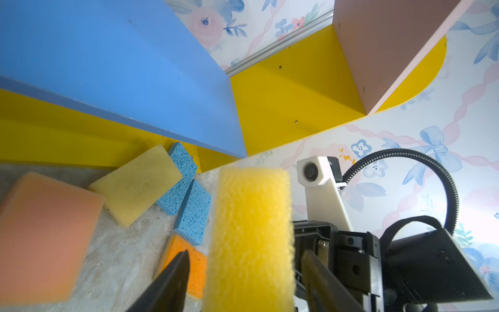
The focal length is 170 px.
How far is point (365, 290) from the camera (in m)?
0.14
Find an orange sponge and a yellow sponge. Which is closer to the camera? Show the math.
Orange sponge: pixel (177, 245), depth: about 31.4 cm
Yellow sponge: pixel (132, 187), depth: about 25.8 cm
Comparison: 25.8 < 31.4
Closer: yellow sponge
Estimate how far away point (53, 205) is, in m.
0.18
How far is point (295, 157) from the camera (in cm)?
71.2
